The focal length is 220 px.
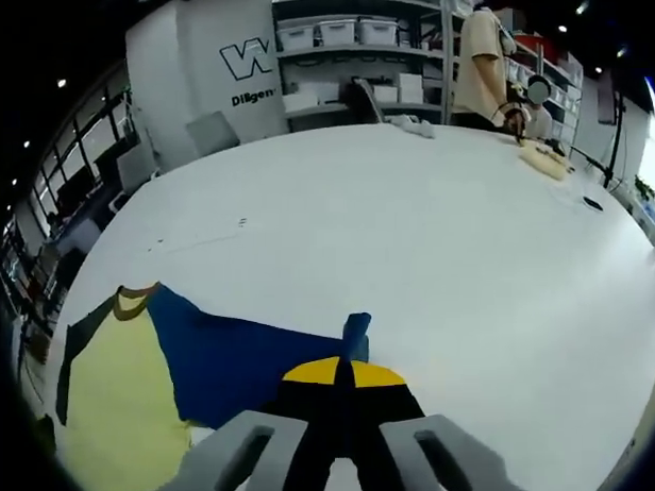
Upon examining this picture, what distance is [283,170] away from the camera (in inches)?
20.12

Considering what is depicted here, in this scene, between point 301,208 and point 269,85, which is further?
point 269,85

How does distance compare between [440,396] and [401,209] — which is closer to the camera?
[440,396]

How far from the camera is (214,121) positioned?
1557 mm

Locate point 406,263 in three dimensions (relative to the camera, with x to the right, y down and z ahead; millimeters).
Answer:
(96, 21, 260)

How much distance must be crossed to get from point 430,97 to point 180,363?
105.40 inches

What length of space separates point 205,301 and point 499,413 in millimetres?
350

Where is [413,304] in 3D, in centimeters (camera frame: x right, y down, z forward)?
(9.0, 6.2, 21.8)

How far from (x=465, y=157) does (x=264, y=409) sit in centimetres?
67.0

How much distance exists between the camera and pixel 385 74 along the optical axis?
74.48 inches

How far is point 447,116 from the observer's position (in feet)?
5.467

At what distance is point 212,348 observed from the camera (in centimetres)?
20.0

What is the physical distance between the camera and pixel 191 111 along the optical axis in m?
1.662

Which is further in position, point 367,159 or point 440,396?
point 367,159

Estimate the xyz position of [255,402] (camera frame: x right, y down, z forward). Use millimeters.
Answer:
(-67, 140, 159)

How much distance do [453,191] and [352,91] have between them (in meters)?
1.779

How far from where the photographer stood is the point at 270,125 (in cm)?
213.8

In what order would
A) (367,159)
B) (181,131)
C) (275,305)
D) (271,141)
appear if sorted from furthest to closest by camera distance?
(181,131)
(271,141)
(367,159)
(275,305)

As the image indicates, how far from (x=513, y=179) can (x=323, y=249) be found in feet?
1.722

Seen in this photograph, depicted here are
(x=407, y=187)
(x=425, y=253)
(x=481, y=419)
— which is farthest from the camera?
(x=407, y=187)

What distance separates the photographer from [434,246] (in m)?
0.275

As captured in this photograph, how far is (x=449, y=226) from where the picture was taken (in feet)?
0.983

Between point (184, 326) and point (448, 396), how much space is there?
293mm
